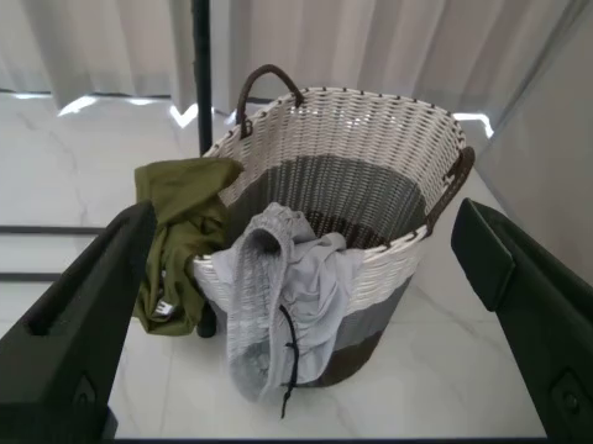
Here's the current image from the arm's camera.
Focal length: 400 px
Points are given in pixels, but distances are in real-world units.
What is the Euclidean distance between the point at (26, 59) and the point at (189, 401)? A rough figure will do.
Looks like 47 inches.
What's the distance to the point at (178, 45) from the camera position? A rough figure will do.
It's 47 inches away.
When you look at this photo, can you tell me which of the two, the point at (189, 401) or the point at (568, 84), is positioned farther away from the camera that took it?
The point at (568, 84) sits farther back.
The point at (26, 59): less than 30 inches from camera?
no
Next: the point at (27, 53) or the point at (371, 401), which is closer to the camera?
The point at (371, 401), I think.
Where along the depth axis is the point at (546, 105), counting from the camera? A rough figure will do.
Its depth is about 46 inches.
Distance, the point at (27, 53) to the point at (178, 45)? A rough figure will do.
The distance is about 20 inches.
